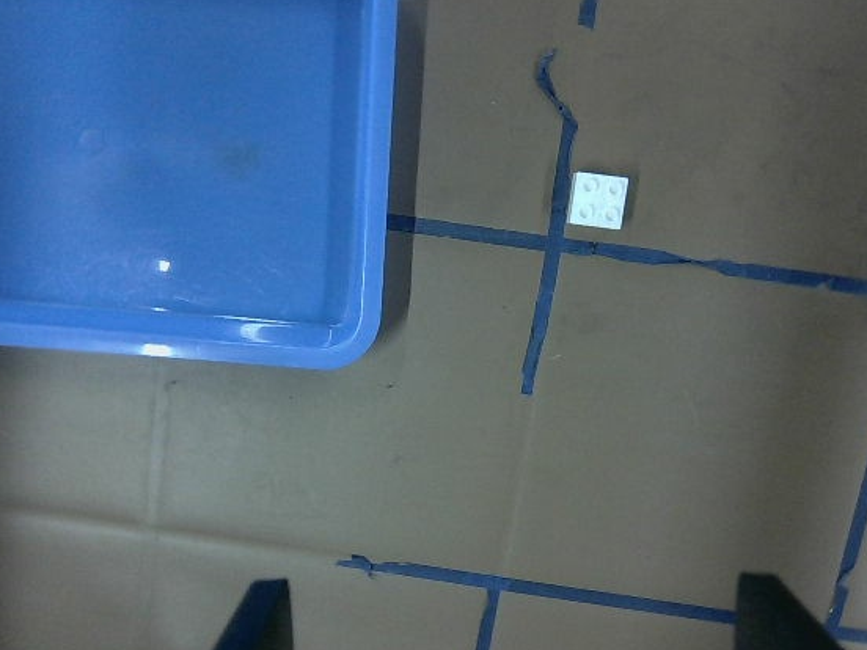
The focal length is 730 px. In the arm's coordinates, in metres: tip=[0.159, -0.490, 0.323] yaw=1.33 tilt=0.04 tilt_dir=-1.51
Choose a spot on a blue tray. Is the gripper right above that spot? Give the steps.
Blue tray: at (171, 116)
Where the gripper would land: (492, 365)
Error right in the picture ≈ -0.205 m
Error up in the picture ≈ 0.165 m
Picture right, in the arm's axes = (cos(yaw), sin(yaw)) = (cos(1.33), sin(1.33)) = (0.238, 0.971)
Picture up, in the arm's axes = (-sin(yaw), cos(yaw)) = (-0.971, 0.238)
Move = error right × picture right + error up × picture up = -0.205 × (0.238, 0.971) + 0.165 × (-0.971, 0.238) = (-0.209, -0.160) m
Target = tip + move = (0.159, -0.490) + (-0.209, -0.160) = (-0.050, -0.650) m
Length of the move = √((-0.209)² + (-0.160)²) = 0.263 m
Lined up (within 0.02 m)? 0.263 ≥ 0.02, so no
